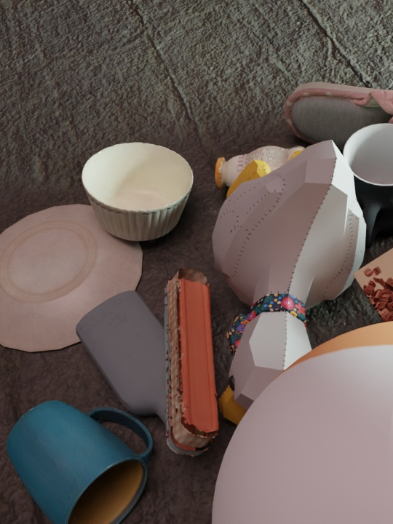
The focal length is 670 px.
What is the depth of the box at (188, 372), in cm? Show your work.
Opposite edges: (190, 269), (192, 454)
True size: about 16.7 cm
Size in the image = sqrt((192 - 190)^2 + (454 - 269)^2) = 185 px
Depth = focal length * true size / size in the image = 670 * 16.7 / 185 = 60.5 cm
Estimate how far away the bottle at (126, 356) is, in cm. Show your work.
Opposite edges: (92, 309), (165, 421)
True size: about 12.5 cm
Size in the image = sqrt((165 - 92)^2 + (421 - 309)^2) = 134 px
Depth = focal length * true size / size in the image = 670 * 12.5 / 134 = 62.5 cm
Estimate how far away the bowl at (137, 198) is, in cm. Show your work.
Opposite edges: (81, 179), (194, 179)
True size: about 12.3 cm
Size in the image = 194 - 81 = 113 px
Depth = focal length * true size / size in the image = 670 * 12.3 / 113 = 72.9 cm
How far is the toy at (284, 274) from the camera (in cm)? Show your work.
Opposite edges: (332, 142), (236, 423)
True size: about 27.1 cm
Size in the image = sqrt((332 - 236)^2 + (423 - 142)^2) = 297 px
Depth = focal length * true size / size in the image = 670 * 27.1 / 297 = 61.1 cm
